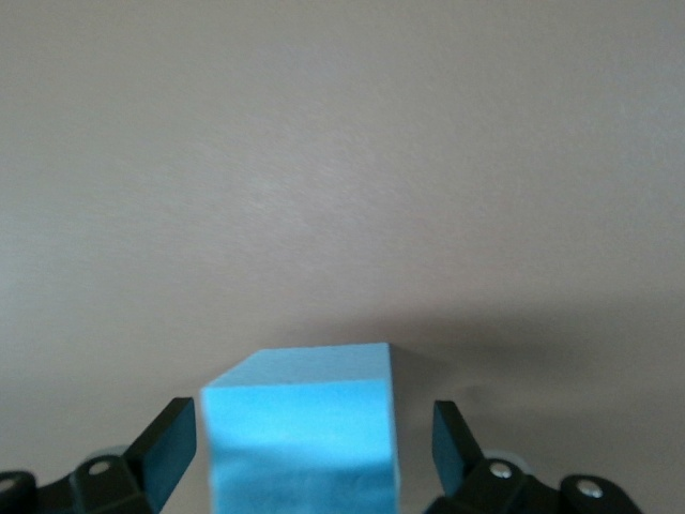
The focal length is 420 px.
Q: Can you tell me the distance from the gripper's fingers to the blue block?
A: About 41 mm.
